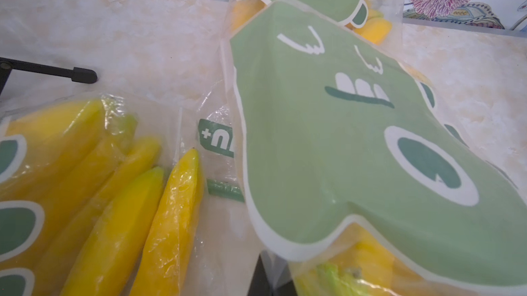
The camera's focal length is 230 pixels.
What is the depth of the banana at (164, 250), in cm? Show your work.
True size ≈ 3.2 cm
Endpoints: (145, 244), (188, 259)
Size in pixels = √((188 − 145)² + (259 − 244)²) = 46 px
Distance = focal length × true size ÷ size in pixels = 230 × 3.2 ÷ 46 = 16.0 cm
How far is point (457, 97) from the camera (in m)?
0.294
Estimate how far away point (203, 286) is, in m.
0.188
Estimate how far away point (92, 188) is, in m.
0.162
